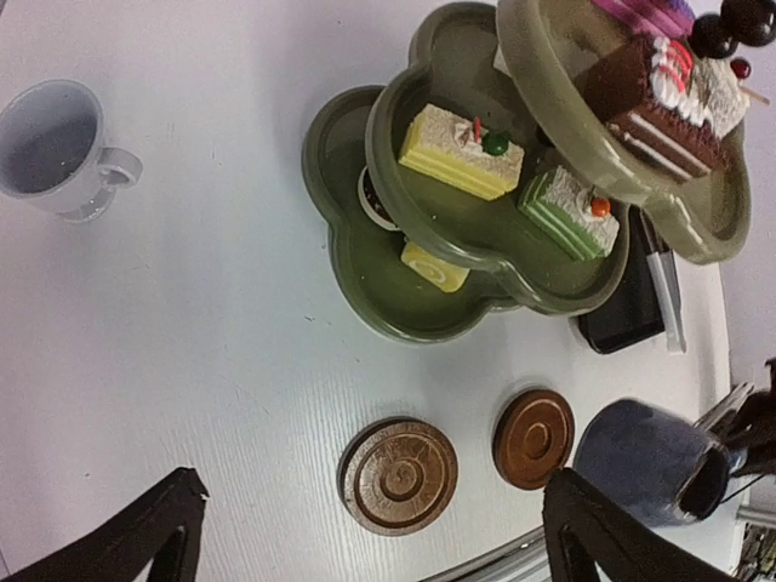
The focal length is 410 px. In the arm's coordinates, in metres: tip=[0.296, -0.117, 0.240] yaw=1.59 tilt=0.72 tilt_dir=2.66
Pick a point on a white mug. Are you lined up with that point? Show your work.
White mug: pixel (55, 138)
Spot straight below the gripper: (260, 398)
Offset right in the picture ≈ -0.177 m
Offset up in the picture ≈ 0.178 m
Picture right, in the arm's axes = (cos(yaw), sin(yaw)) = (cos(1.59), sin(1.59)) = (-0.019, 1.000)
Picture up, in the arm's axes = (-sin(yaw), cos(yaw)) = (-1.000, -0.019)
Move = offset right × picture right + offset up × picture up = -0.177 × (-0.019, 1.000) + 0.178 × (-1.000, -0.019) = (-0.175, -0.180) m
Goal = tip + move = (0.296, -0.117) + (-0.175, -0.180) = (0.121, -0.297) m
Distance to move = √((-0.175)² + (-0.180)²) = 0.251 m
Lined up (within 0.02 m)? 0.251 ≥ 0.02, so no
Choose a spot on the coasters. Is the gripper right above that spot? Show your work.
Coasters: pixel (399, 477)
Spot straight below the gripper: (260, 398)
Offset right in the picture ≈ 0.119 m
Offset up in the picture ≈ -0.072 m
Picture right, in the arm's axes = (cos(yaw), sin(yaw)) = (cos(1.59), sin(1.59)) = (-0.019, 1.000)
Picture up, in the arm's axes = (-sin(yaw), cos(yaw)) = (-1.000, -0.019)
Move = offset right × picture right + offset up × picture up = 0.119 × (-0.019, 1.000) + (-0.072) × (-1.000, -0.019) = (0.070, 0.120) m
Goal = tip + move = (0.296, -0.117) + (0.070, 0.120) = (0.366, 0.003) m
Distance to move = √(0.070² + 0.120²) = 0.139 m
Lined up (within 0.02 m)? 0.139 ≥ 0.02, so no
